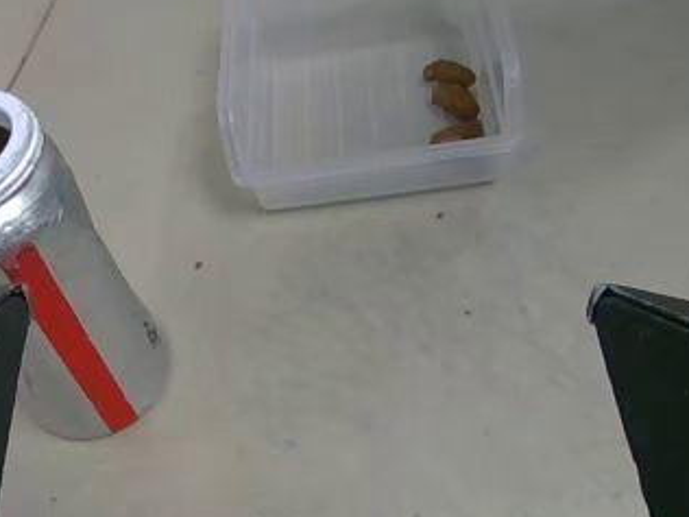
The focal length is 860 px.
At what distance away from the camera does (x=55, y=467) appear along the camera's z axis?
10.71 inches

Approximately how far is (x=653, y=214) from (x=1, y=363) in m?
0.26

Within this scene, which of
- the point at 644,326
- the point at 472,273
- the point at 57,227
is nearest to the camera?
the point at 644,326

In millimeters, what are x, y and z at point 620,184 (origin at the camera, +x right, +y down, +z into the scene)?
(95, -26, 314)

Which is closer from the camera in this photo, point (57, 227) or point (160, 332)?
point (57, 227)

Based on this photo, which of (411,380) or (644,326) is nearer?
(644,326)

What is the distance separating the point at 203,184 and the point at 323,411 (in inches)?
4.43

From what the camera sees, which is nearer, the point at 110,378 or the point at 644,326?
the point at 644,326

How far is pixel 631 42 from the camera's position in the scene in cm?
35.6

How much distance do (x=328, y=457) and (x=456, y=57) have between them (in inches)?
6.97

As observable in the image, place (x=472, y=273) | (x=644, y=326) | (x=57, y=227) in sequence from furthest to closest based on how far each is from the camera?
(x=472, y=273), (x=57, y=227), (x=644, y=326)

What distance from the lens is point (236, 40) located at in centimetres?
34.4

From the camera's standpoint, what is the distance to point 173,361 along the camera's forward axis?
292mm

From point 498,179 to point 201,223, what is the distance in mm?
111

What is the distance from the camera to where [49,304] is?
0.740ft

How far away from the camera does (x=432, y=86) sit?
13.74 inches

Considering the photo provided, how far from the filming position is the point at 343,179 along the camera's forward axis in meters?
0.32

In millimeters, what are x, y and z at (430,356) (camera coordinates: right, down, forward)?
(27, 31, 282)

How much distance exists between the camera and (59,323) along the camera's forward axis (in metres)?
0.23

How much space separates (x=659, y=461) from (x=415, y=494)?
169mm

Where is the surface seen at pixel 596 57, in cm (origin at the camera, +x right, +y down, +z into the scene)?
(9.8, -7.9, 35.4)

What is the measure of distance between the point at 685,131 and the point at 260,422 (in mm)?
184

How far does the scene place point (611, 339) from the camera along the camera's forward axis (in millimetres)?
103
